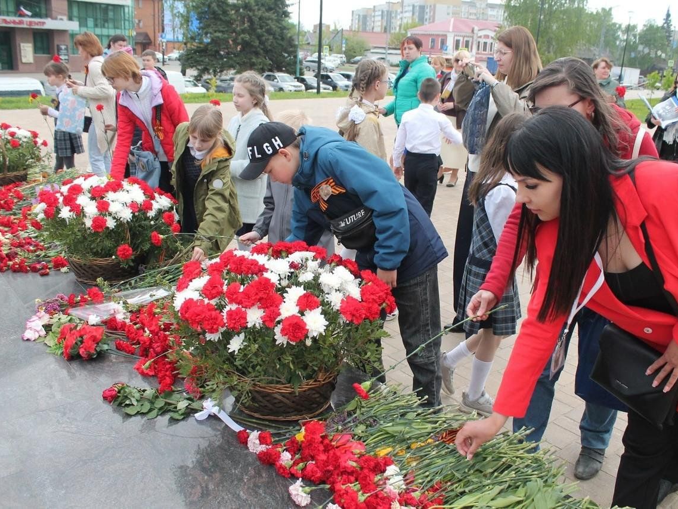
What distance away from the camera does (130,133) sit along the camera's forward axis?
190 inches

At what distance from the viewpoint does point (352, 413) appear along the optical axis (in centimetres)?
235

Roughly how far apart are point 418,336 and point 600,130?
1.20m

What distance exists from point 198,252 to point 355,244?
1024 millimetres

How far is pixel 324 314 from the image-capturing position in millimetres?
2152

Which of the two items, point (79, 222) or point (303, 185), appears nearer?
point (303, 185)

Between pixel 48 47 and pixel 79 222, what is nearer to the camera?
pixel 79 222

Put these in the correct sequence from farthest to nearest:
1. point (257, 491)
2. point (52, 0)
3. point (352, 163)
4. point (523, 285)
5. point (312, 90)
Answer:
1. point (52, 0)
2. point (312, 90)
3. point (523, 285)
4. point (352, 163)
5. point (257, 491)

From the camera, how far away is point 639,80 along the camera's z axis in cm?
5890

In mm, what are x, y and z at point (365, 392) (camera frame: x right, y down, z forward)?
(96, 495, 2258)

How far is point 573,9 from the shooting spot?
53414mm

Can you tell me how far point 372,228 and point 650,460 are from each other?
137cm

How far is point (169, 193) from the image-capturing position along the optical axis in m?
4.67

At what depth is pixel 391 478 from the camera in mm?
1979

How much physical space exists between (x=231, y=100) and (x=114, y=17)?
121 ft

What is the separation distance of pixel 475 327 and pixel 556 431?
0.74 metres

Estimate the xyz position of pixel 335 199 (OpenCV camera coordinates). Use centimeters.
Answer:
(-2, -24, 273)

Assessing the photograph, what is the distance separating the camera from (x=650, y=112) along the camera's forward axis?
812 centimetres

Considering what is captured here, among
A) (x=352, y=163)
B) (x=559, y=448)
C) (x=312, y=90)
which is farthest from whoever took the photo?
(x=312, y=90)

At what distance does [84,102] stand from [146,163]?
11.6 feet

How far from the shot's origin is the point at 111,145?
6998 millimetres

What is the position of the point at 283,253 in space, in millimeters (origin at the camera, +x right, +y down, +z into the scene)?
(-227, -5, 2597)

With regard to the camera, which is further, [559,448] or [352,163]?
[559,448]
